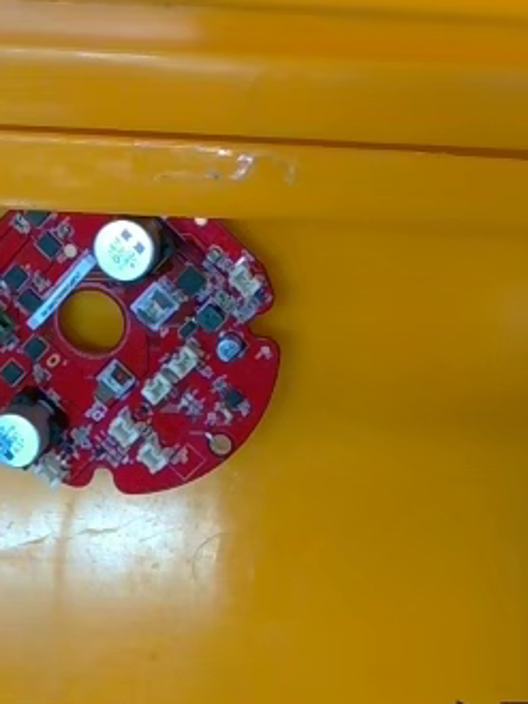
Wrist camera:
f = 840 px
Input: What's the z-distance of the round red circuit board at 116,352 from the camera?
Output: 0.231 meters
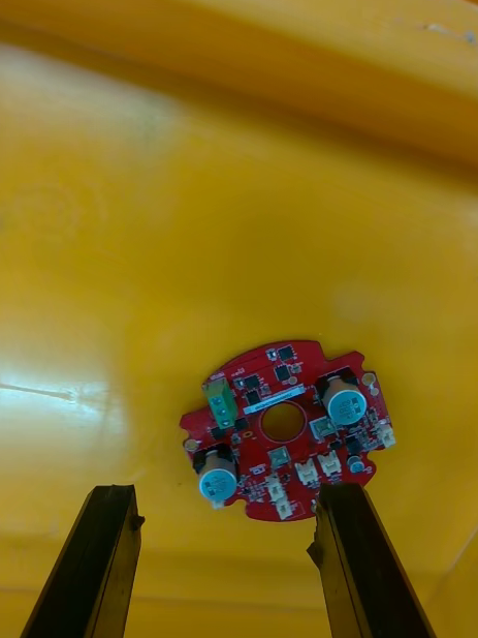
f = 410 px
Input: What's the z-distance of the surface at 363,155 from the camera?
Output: 0.147 meters
